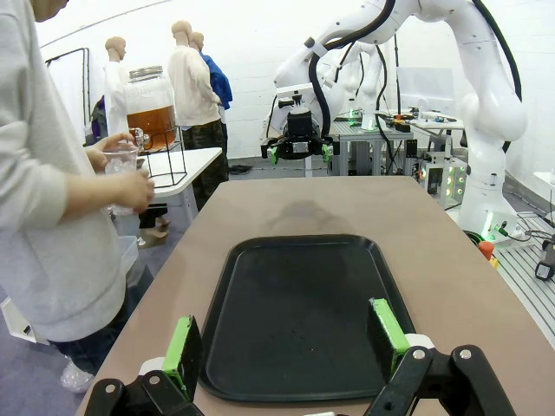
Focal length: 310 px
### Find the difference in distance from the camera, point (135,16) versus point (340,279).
From the viewpoint, point (135,16) is farther than point (340,279) by approximately 2.79 m.

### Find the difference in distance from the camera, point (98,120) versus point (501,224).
From the viewpoint, point (98,120) is farther than point (501,224) by approximately 2.63 m.

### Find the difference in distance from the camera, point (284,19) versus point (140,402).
From the viewpoint, point (284,19) is farther than point (140,402) by approximately 3.30 m.

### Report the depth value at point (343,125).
From the lens, point (343,125) is about 2.73 m away.

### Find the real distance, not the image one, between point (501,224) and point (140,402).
The 3D distance between point (501,224) and point (140,402) comes to 0.91 m.

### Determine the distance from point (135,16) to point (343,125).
The actual distance between point (135,16) and point (343,125) is close to 3.27 m.

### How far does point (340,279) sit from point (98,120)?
Point (98,120) and point (340,279) are 4.02 m apart.

